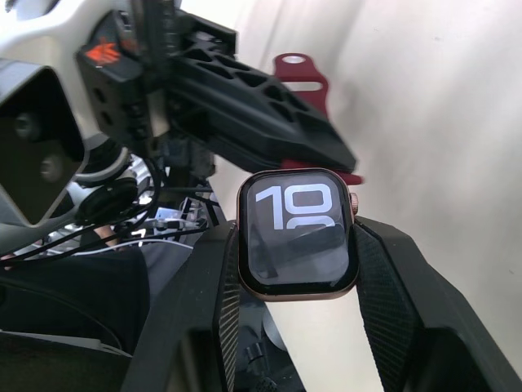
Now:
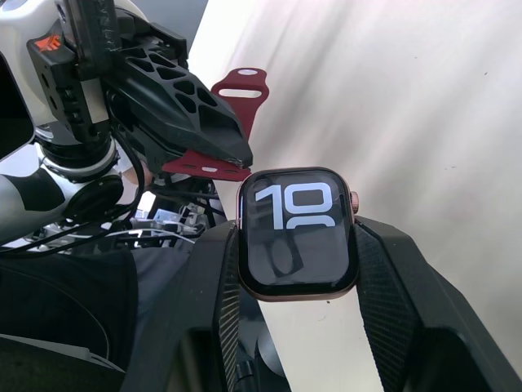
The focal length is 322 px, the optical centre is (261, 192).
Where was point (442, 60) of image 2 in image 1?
[397, 32]
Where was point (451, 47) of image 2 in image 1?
[404, 19]
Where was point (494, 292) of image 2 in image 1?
[451, 242]
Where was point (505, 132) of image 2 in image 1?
[453, 95]
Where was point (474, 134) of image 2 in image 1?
[427, 99]
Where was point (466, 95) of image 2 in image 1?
[419, 64]
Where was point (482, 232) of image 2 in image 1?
[439, 189]
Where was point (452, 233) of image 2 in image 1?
[414, 193]
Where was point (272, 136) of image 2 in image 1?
hidden
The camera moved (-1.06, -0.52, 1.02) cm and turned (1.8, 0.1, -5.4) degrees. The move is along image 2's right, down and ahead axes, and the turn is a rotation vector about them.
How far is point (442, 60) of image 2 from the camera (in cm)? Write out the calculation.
Match in image 1: (397, 32)
Lens distortion: small
Without the rotation = (397, 32) rotated by (-1.8, -0.1, 5.4) degrees = (408, 58)
Shift in x = 408 - 442 = -34 px
Pixels from centre = 408 - 261 = 147 px
Depth = (focal length · move right - pixels from centre · move ahead) / shift = (322 · (-1.06) - 147 · 1.02) / (-34) = (-341.32 - 149.94) / (-34) = -491.26 / (-34) = 14.4 cm
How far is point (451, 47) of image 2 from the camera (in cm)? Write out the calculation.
Match in image 1: (404, 19)
Lens distortion: small
Without the rotation = (404, 19) rotated by (-1.8, -0.1, 5.4) degrees = (416, 46)
Shift in x = 416 - 451 = -35 px
Pixels from centre = 416 - 261 = 155 px
Depth = (focal length · move right - pixels from centre · move ahead) / shift = (322 · (-1.06) - 155 · 1.02) / (-35) = (-341.32 - 158.1) / (-35) = -499.42 / (-35) = 14.3 cm
